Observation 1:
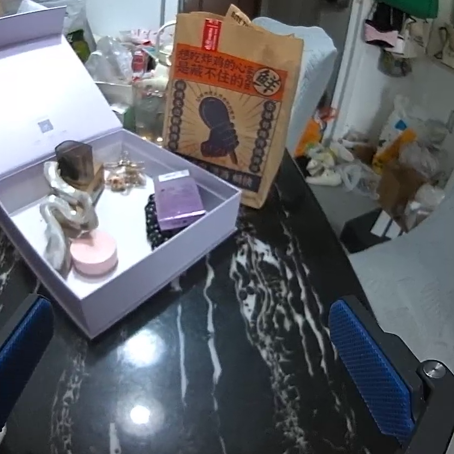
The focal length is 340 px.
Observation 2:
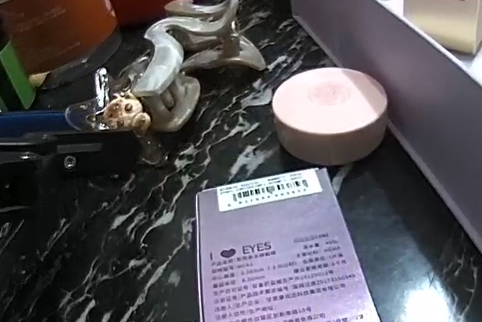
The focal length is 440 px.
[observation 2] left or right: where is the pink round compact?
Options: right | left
right
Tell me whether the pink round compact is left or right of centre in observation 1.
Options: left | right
left
